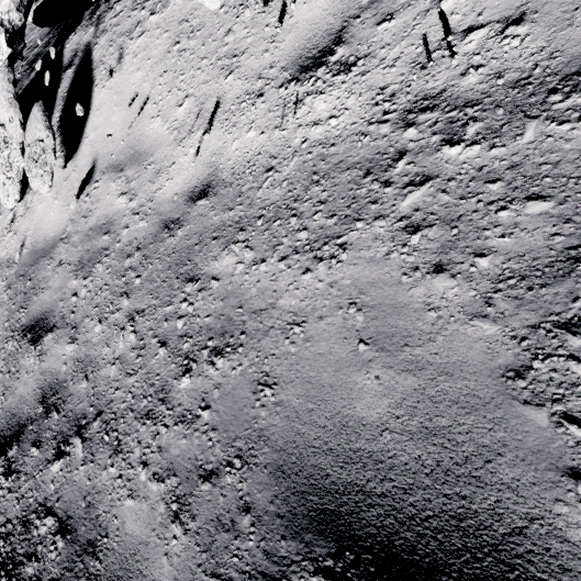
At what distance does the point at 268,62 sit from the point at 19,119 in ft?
12.4

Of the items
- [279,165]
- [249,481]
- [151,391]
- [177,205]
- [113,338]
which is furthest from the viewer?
[177,205]

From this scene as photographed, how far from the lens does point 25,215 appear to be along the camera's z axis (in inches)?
182

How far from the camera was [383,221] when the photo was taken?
1.97 m

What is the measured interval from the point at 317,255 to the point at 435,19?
165 cm

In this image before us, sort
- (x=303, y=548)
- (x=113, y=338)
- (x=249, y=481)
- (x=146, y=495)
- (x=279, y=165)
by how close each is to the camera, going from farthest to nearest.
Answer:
(x=113, y=338) → (x=279, y=165) → (x=146, y=495) → (x=249, y=481) → (x=303, y=548)

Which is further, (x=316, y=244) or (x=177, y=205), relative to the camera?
(x=177, y=205)

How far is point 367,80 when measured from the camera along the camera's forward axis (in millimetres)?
2331

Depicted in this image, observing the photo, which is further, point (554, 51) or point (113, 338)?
point (113, 338)

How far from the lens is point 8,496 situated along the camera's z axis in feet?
8.91

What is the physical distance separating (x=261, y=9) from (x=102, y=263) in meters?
2.75

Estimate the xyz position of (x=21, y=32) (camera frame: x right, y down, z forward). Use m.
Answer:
(-3.59, -3.44, 4.34)

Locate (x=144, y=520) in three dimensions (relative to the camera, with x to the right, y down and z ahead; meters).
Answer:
(-0.84, 1.31, 2.02)

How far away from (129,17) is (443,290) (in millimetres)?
5213

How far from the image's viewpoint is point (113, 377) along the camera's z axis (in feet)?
8.58

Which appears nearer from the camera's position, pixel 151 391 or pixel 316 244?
pixel 316 244

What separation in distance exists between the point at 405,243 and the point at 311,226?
0.60 meters

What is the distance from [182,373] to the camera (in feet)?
7.49

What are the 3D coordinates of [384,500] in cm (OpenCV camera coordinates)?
(38, 85, 150)

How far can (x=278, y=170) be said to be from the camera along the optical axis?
2545 mm

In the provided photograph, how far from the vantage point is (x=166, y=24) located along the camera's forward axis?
149 inches

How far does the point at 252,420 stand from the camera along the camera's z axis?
1.92 meters

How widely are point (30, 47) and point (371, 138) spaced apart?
33.9 metres
